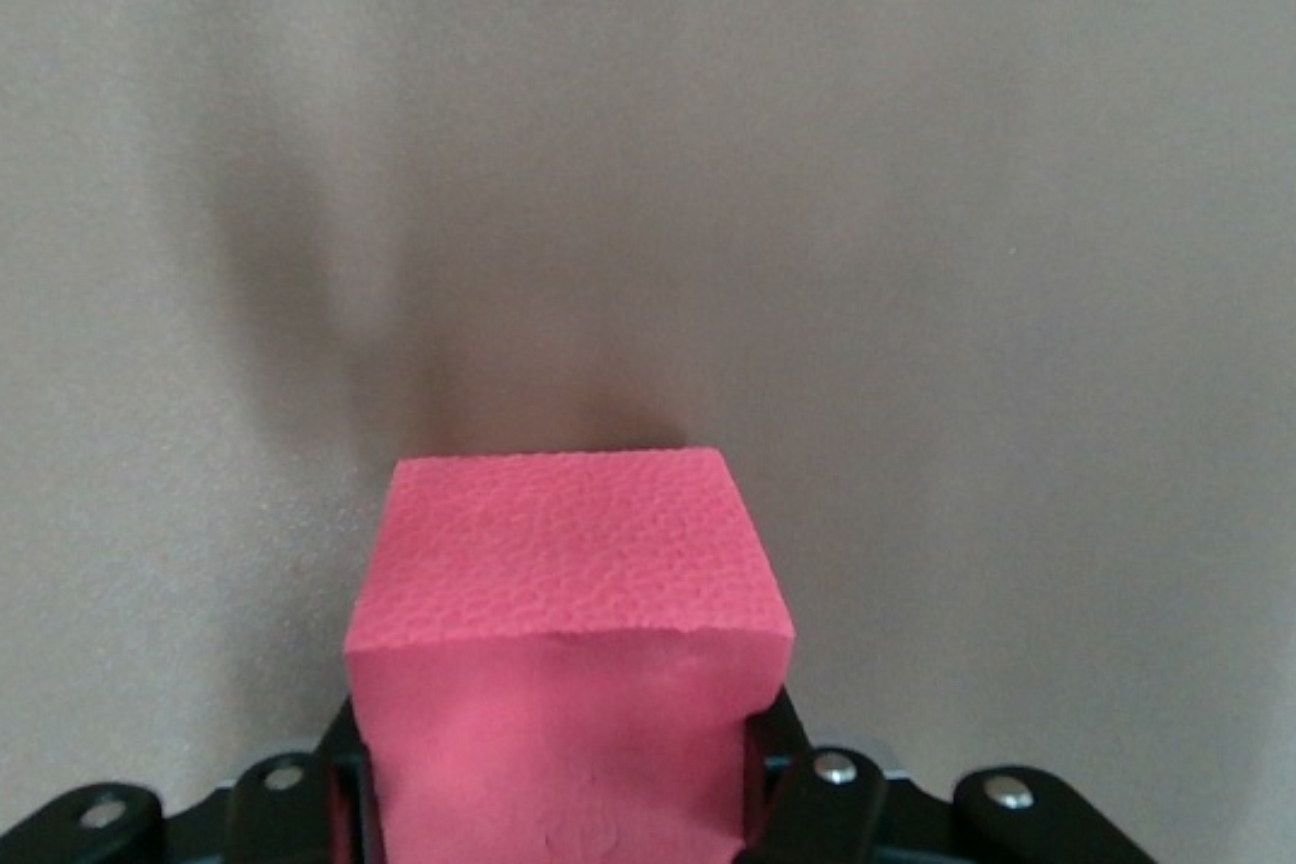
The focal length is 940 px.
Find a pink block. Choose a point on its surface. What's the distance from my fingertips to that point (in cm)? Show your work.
Where the fingertips would meet: pixel (574, 681), depth ≈ 16.4 cm
Pink block: pixel (568, 638), depth ≈ 11.5 cm
Forward = object depth − fingertip depth = 11.5 − 16.4 = -4.9 cm
Right of the fingertips ≈ 0.2 cm
Down from the fingertips ≈ -2.3 cm
Total distance = √(forward² + right² + down²) = √((-4.9)² + 0.2² + (-2.3)²) = 5.4 cm
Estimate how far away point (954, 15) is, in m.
0.162
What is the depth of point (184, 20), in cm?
14.1
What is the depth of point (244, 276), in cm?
15.5
